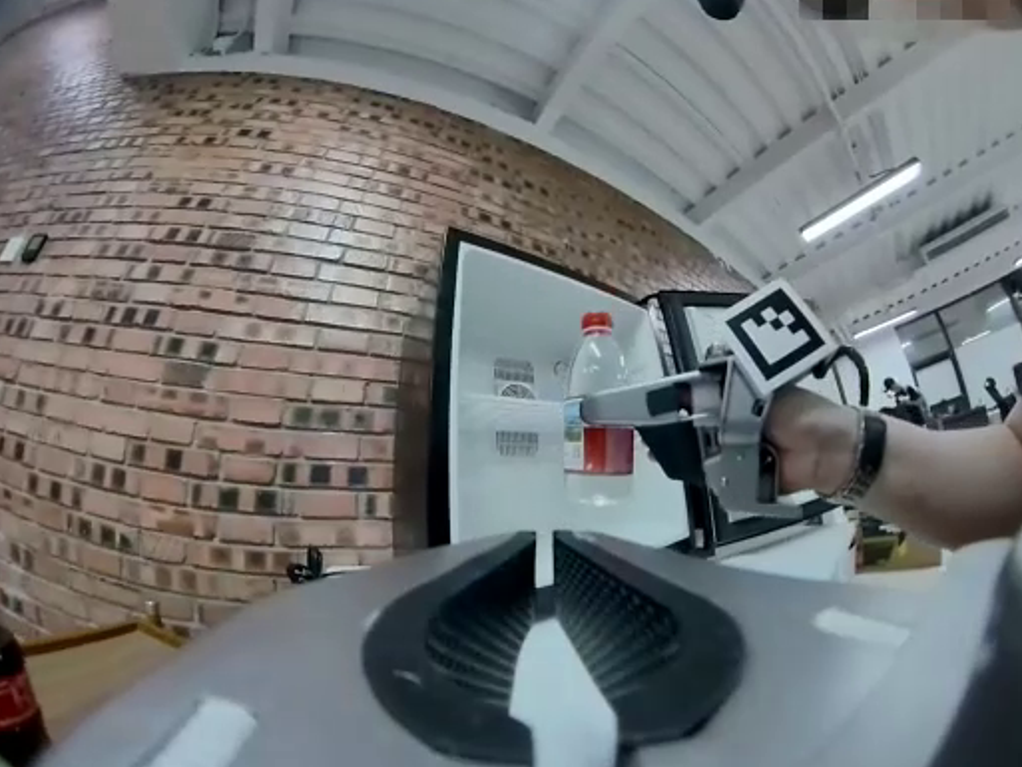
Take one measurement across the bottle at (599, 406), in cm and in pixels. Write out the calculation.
Actual size ≈ 17.3 cm
Opposite edges: (599, 313), (599, 505)
Apparent size = 505 - 313 = 192 px
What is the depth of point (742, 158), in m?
1.66
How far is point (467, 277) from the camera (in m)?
0.42
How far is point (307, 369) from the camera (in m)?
0.56
